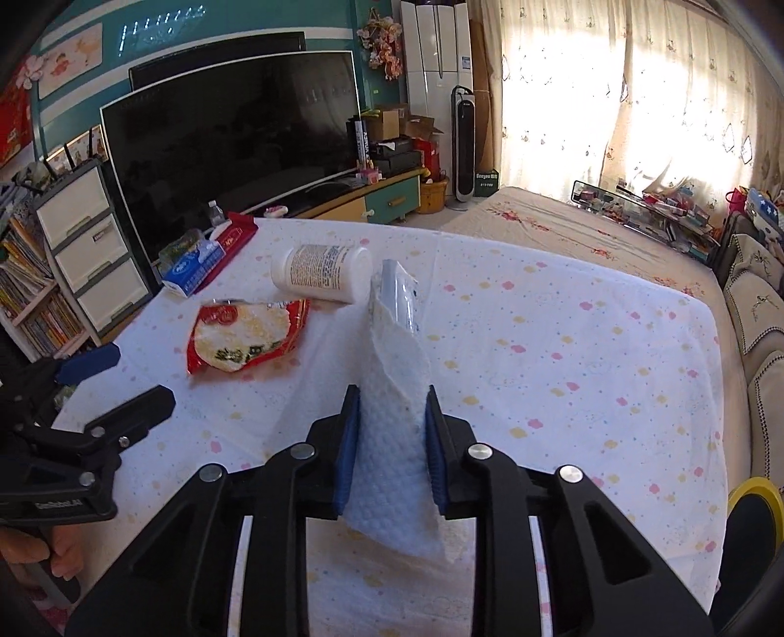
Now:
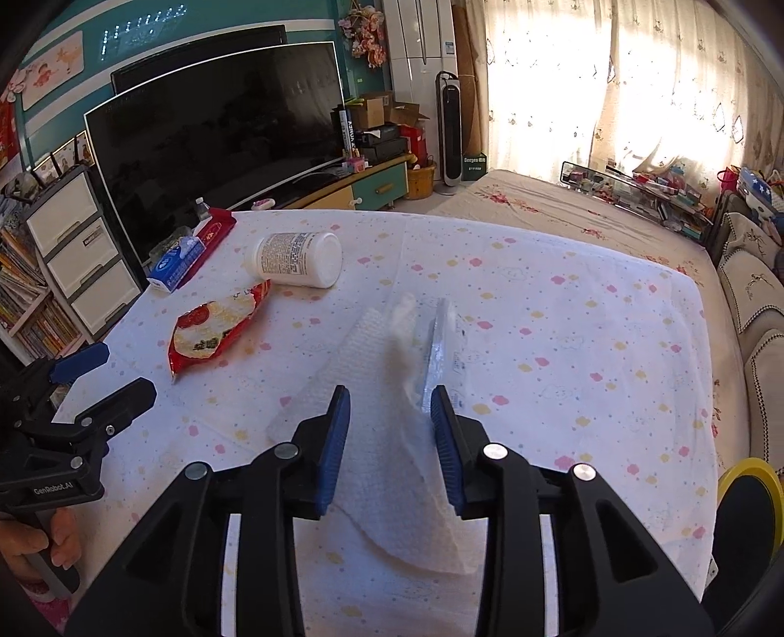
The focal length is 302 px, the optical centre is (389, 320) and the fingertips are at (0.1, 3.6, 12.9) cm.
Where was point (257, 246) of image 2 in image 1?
[285, 257]
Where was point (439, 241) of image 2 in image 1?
[472, 262]
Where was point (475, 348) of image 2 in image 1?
[510, 372]
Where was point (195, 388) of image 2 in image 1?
[217, 402]
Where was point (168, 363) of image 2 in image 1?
[186, 372]
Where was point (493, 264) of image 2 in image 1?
[525, 288]
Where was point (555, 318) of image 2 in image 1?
[584, 344]
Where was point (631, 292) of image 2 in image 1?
[653, 319]
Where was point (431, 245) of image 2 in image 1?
[464, 266]
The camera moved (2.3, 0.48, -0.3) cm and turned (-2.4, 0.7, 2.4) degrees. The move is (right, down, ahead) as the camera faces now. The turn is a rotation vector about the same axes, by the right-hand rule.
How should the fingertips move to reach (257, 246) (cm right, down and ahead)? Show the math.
In image 1: (285, 257)
Lens distortion: too large to triangulate
Depth ≈ 24.3 cm
Right of the camera ≈ -11.6 cm
Down from the camera ≈ -6.5 cm
From the fingertips = (right, down, depth) − fingertips = (-11.6, -6.5, 24.3) − (0.1, 3.6, 12.9) = (-11.7, -10.1, 11.4) cm
Between the fingers? no
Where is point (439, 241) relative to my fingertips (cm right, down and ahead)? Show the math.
In image 1: (472, 262)
Lens distortion: small
Without the rotation = (472, 262) rotated by (2.4, -0.7, -2.4) degrees = (466, 246)
Disparity in x = 466 − 439 = 27 px
Pixels from centre = 466 − 389 = 77 px
Depth = (focal length × move right − pixels from centre × move ahead) / disparity = (302 × 2.3 − 77 × (-0.3)) / 27 = (694.6 − (-23.1)) / 27 = 717.7 / 27 = 26.6 cm
Right of the camera ≈ 4.6 cm
Down from the camera ≈ -7.2 cm
From the fingertips = (right, down, depth) − fingertips = (4.6, -7.2, 26.6) − (0.1, 3.6, 12.9) = (4.5, -10.8, 13.7) cm
Between the fingers? no
